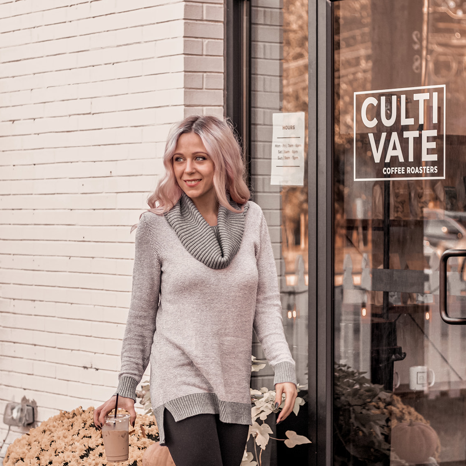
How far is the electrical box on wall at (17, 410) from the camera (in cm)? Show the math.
Opposite edges: (3, 412), (34, 412)
True size ~ 20.9 cm
Apparent size = 34 - 3 = 31 px
Focal length ~ 990 px
Depth = focal length * true size / apparent size = 990 * 20.9 / 31 = 667.5 cm
